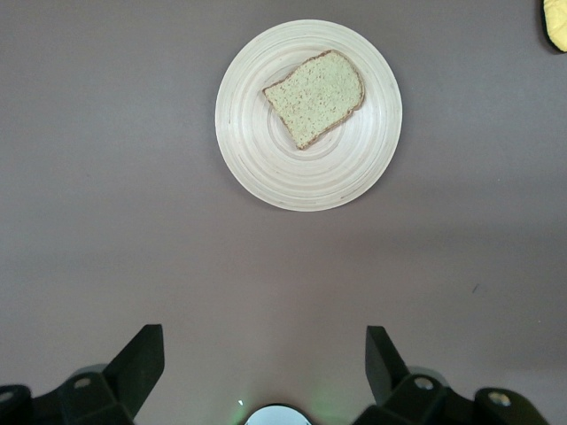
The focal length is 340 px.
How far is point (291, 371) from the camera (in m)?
0.69
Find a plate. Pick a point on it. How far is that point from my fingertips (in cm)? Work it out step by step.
Where the fingertips would meet: pixel (264, 346), depth ≈ 16.4 cm
Plate: pixel (320, 177), depth ≈ 59.5 cm
Ahead = object depth - fingertip depth = 59.5 - 16.4 = 43.1 cm
Right of the fingertips ≈ 6.9 cm
Down from the fingertips ≈ -12.9 cm
Total distance = √(ahead² + right² + down²) = √(43.1² + 6.9² + (-12.9)²) = 45.5 cm
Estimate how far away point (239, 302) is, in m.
0.67
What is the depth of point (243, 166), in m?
0.59
